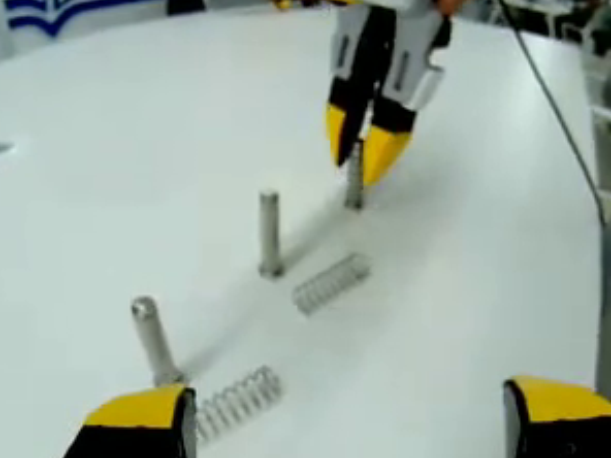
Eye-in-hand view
Relative to the camera, is pixel (358, 21) nearer than pixel (85, 106)?
Yes.
Relative to the camera, is pixel (242, 131) nearer than pixel (54, 182)?
No.
Relative to the camera, is pixel (362, 397) nearer than pixel (287, 316)?
Yes.
Checking: how far is pixel (54, 182) from pixel (242, 131) (meters)?
It comes to 0.210m.
Find the real distance, not the image one, between pixel (358, 21) and pixel (362, 397). In meters, please.
~0.233m
